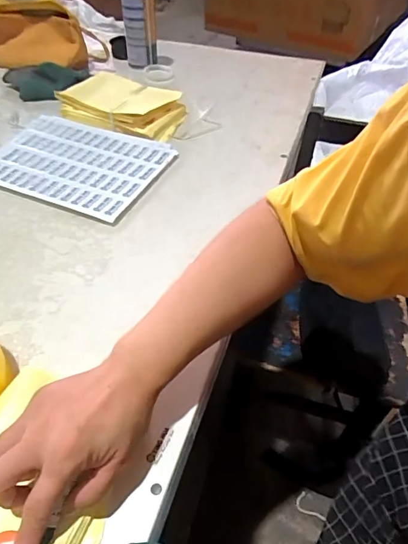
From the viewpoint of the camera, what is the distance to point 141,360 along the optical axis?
359 mm

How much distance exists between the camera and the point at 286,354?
27.40 inches

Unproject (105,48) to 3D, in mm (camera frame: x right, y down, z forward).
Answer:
(-218, -486, 977)

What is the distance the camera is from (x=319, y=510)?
79.6 cm

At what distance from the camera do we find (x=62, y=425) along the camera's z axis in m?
0.31

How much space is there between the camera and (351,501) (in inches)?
15.71

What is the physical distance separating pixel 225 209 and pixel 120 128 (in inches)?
10.28

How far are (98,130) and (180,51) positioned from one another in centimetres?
43.7

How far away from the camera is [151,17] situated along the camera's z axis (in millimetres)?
949

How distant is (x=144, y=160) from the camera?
717 millimetres

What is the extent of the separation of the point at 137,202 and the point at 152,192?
1.43 inches

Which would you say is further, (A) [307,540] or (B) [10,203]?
(A) [307,540]

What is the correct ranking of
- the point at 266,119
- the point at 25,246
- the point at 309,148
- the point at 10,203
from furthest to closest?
the point at 266,119
the point at 309,148
the point at 10,203
the point at 25,246

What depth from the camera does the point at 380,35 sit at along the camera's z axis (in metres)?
2.38

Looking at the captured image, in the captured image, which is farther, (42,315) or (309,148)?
(309,148)

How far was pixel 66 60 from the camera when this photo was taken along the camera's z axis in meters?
1.03

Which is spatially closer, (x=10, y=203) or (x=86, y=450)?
(x=86, y=450)

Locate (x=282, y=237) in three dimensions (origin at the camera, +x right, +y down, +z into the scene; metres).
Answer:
(0.070, -0.030, 0.395)

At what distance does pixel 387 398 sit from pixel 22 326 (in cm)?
53.3

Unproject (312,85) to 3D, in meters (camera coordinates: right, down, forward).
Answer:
(0.225, -0.384, 0.939)

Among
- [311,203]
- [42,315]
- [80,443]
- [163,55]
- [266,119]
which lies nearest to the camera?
[80,443]

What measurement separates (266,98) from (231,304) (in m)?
0.63

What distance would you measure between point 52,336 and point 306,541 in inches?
23.85
